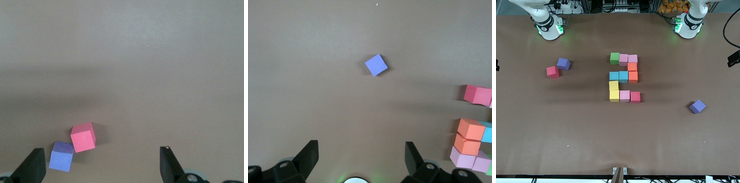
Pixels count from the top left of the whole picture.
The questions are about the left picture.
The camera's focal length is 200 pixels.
camera depth of the purple cube at [61, 156]: 57.8 centimetres.
gripper opening for the purple cube at [61, 156]: 6.2 centimetres.
depth to the loose red cube at [83, 137]: 56.8 centimetres.
